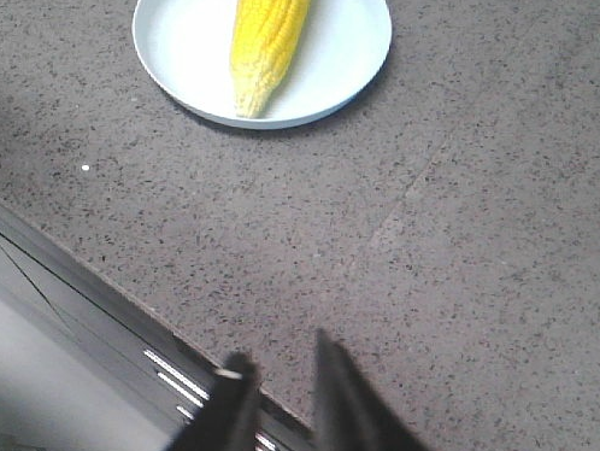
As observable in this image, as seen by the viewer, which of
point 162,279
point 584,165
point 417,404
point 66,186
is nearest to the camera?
point 417,404

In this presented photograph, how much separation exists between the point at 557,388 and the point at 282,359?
149 millimetres

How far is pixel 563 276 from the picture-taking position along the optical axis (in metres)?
0.361

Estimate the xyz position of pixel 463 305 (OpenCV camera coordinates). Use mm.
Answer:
(94, 46, 348)

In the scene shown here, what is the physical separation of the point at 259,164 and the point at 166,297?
0.108 meters

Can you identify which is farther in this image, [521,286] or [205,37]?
[205,37]

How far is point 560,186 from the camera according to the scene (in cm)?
39.3

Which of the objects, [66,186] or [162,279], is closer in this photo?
[162,279]

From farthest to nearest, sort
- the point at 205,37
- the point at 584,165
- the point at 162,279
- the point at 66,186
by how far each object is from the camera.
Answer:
the point at 205,37, the point at 584,165, the point at 66,186, the point at 162,279

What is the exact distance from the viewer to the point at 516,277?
0.359 m

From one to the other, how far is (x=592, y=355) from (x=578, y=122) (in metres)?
0.168

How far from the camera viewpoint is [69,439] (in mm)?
1087

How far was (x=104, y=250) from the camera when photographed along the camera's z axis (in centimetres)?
35.2

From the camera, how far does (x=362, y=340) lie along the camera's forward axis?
0.334 metres

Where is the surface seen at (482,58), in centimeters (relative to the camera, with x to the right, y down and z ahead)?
(13.4, -12.3, 44.8)

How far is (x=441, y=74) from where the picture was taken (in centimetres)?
43.8

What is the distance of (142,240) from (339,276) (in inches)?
4.75

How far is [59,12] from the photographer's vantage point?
449 millimetres

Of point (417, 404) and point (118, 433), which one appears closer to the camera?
point (417, 404)

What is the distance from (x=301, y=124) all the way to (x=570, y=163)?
0.180 m

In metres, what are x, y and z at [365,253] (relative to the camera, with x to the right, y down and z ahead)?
(0.040, 0.017, 0.361)

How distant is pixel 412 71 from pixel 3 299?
1073 mm

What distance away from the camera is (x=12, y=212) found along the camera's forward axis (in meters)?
0.364
